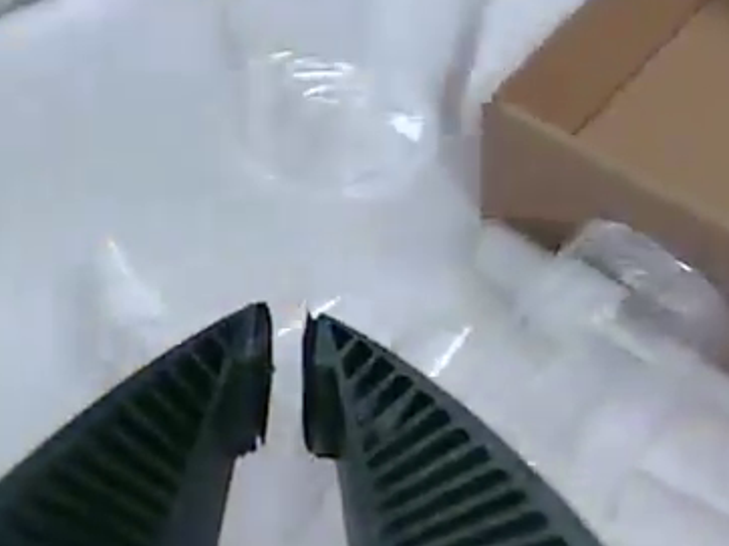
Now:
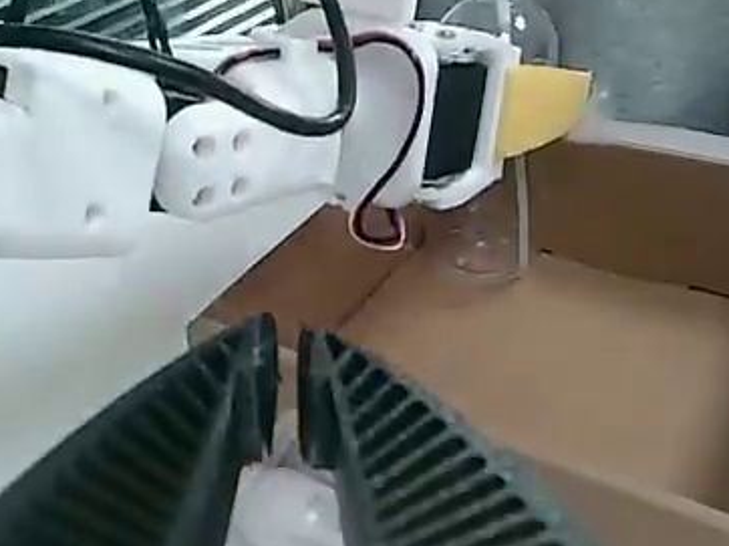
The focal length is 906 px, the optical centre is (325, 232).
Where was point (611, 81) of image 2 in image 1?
out of view
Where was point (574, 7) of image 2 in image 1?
out of view
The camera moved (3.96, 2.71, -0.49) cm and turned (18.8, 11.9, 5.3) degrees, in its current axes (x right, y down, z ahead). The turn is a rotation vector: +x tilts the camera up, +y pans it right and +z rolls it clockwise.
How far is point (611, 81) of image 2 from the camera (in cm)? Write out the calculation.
Match in image 1: out of view, so can't triangulate
Depth: about 50.1 cm
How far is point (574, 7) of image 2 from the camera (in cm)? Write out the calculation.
Match in image 1: out of view, so can't triangulate
Depth: about 49.7 cm
